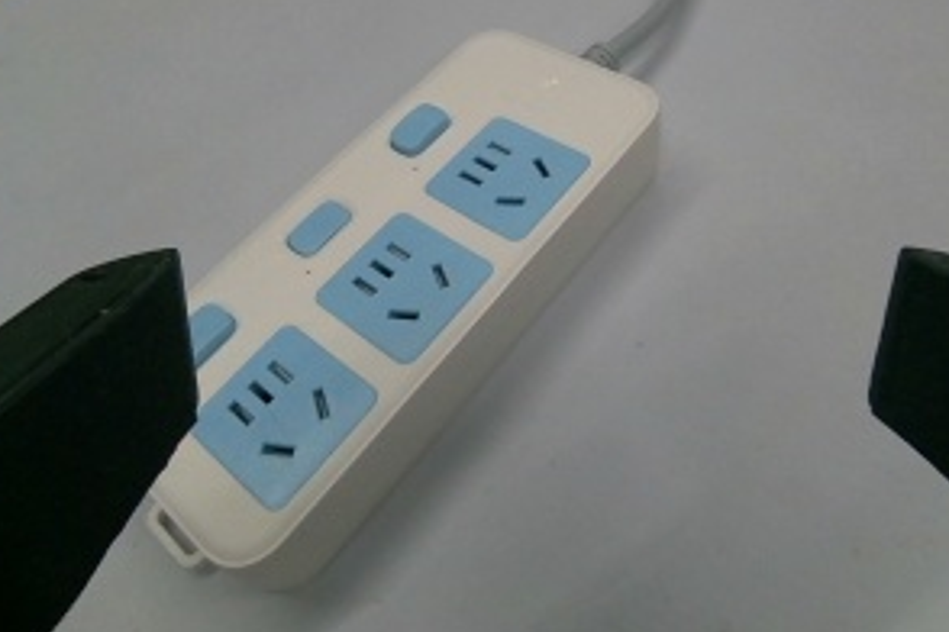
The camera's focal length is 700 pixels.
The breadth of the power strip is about 3 inches.
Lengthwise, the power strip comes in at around 7 inches.
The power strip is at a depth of 7 inches.
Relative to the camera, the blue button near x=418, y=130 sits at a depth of 8 inches.
